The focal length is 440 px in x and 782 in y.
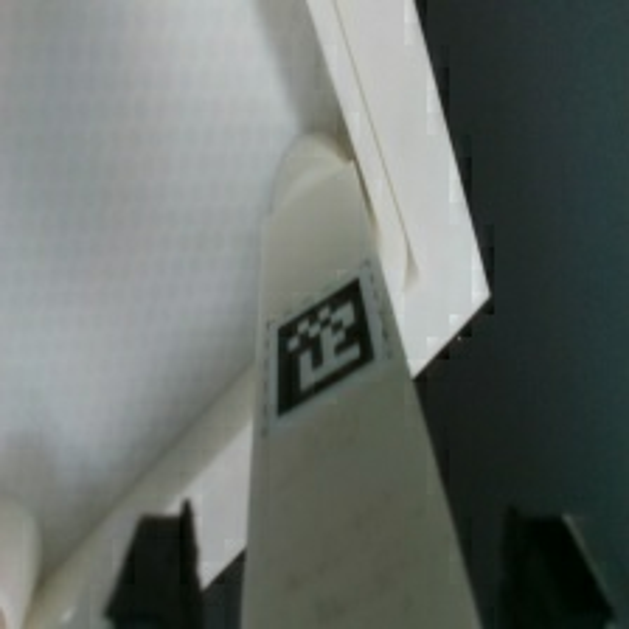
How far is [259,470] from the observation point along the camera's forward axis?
0.269ft

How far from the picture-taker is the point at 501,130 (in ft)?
0.587

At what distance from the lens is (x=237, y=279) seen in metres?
0.180

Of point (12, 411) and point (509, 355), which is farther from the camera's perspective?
point (509, 355)

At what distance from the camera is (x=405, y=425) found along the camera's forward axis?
0.240 feet

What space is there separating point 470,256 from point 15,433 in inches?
7.42

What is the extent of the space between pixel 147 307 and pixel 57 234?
3.5 cm

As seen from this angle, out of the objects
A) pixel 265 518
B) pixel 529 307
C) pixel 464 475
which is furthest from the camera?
pixel 464 475

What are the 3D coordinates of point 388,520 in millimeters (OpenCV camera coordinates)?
(10, 17, 64)

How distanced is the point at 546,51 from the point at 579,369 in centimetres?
9.1

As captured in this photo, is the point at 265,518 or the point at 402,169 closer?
the point at 265,518

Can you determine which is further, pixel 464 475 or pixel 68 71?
pixel 464 475

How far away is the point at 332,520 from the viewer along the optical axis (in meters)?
0.068

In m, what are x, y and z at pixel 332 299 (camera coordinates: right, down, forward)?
(0.003, -0.001, 0.103)

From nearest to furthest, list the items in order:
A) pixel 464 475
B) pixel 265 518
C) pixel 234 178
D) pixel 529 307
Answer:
1. pixel 265 518
2. pixel 234 178
3. pixel 529 307
4. pixel 464 475

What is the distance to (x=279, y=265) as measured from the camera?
12.3 cm

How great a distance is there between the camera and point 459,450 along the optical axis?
219mm

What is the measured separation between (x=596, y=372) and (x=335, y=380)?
0.184 m

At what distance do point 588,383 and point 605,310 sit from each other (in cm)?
2.2

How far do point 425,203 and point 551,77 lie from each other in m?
0.067

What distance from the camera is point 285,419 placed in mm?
87

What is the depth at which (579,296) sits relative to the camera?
0.667ft

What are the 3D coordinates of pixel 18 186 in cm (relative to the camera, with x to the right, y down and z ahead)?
(-11.0, -2.5, 16.2)
